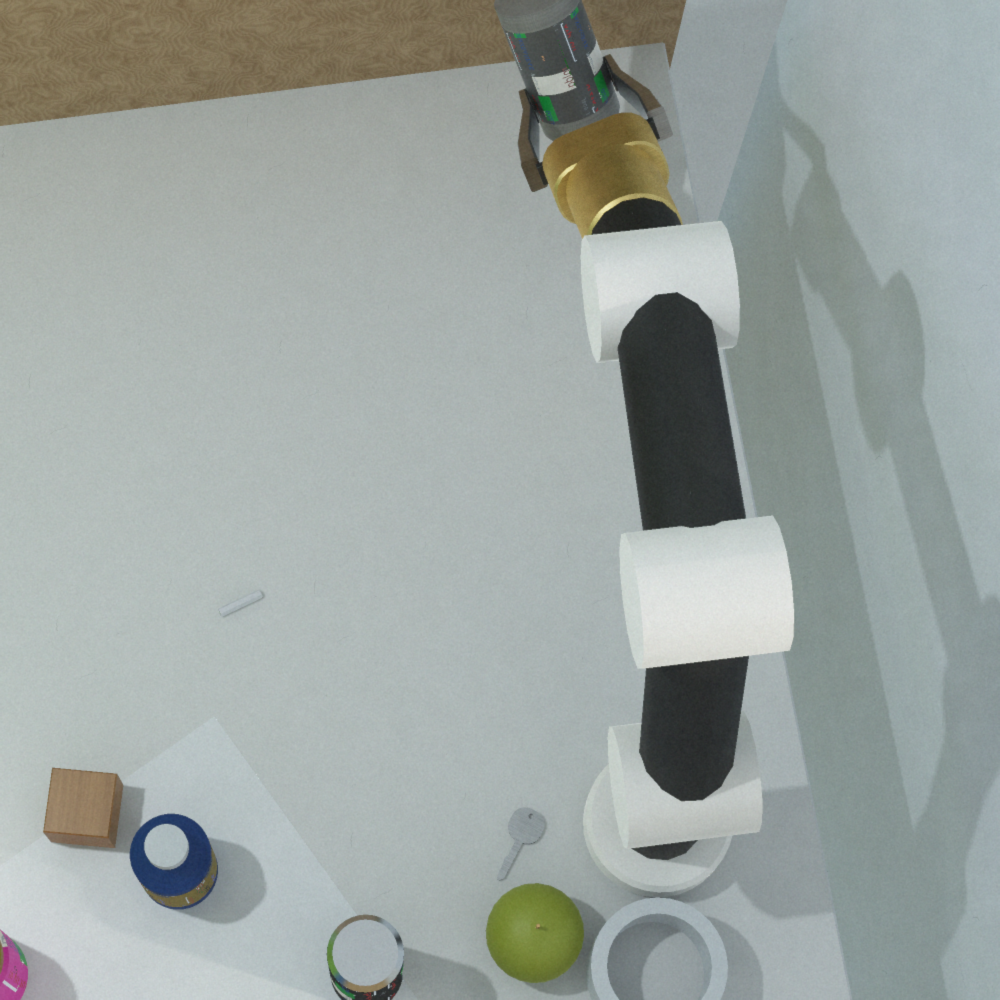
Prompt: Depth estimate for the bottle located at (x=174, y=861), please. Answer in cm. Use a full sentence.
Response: Measured from the camera, the bottle located at (x=174, y=861) is 177 cm away.

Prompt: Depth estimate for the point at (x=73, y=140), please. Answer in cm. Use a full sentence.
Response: Measured from the camera, the point at (x=73, y=140) is 205 cm away.

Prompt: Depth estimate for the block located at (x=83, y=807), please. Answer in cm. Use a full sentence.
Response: Measured from the camera, the block located at (x=83, y=807) is 185 cm away.

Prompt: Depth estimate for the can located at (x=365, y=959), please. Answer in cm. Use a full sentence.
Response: Measured from the camera, the can located at (x=365, y=959) is 174 cm away.

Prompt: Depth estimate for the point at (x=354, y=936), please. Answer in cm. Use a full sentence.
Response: Measured from the camera, the point at (x=354, y=936) is 174 cm away.

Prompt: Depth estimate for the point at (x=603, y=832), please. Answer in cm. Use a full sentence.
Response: Measured from the camera, the point at (x=603, y=832) is 187 cm away.

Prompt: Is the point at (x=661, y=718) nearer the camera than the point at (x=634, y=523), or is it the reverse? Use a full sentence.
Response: Comparing the point at (x=661, y=718) and the point at (x=634, y=523), the smaller distance from the camera belongs to the point at (x=661, y=718).

